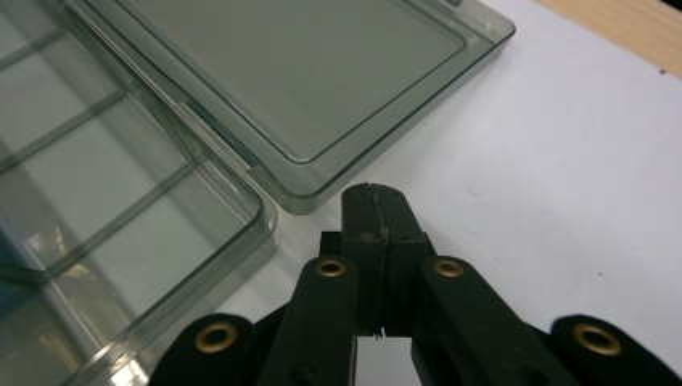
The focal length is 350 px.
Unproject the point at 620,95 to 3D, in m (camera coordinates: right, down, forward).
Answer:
(0.125, -0.043, 0.155)

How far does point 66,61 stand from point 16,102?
25mm

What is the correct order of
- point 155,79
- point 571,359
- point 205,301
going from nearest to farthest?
point 571,359, point 205,301, point 155,79

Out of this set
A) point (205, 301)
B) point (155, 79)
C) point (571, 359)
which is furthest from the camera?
point (155, 79)

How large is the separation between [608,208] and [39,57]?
24.4 cm

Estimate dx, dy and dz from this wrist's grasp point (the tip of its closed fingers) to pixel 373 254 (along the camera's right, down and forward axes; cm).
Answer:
(-0.2, 0.7, -3.7)

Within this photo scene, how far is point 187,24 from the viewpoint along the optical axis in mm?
163

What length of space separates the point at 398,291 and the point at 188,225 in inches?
3.21

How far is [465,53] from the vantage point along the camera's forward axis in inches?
6.30

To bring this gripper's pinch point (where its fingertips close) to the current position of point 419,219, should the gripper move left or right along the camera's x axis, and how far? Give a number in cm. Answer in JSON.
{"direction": "right", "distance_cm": 2.0}

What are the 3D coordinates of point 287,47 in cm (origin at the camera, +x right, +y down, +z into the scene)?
(-2.4, -6.7, 16.0)

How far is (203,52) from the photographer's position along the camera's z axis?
15.6 centimetres

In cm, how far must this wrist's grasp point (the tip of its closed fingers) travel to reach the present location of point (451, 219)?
3.7

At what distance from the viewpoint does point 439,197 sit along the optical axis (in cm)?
13.3

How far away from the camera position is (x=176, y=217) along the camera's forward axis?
0.12m

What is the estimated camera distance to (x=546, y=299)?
11.9cm

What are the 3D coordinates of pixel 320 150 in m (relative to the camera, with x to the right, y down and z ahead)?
(-0.008, -0.017, 0.138)

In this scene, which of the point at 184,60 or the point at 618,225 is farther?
the point at 184,60

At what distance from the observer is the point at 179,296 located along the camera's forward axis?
0.11 meters

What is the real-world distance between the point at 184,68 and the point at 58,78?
5.2cm

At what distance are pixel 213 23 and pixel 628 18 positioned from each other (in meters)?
0.24

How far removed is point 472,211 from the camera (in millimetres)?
131

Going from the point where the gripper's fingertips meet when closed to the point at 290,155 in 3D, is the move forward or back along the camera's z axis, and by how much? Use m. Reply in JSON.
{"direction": "forward", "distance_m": 0.023}

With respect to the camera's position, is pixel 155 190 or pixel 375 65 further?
pixel 375 65

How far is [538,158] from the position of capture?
0.14 meters

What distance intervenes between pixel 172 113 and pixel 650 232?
190mm
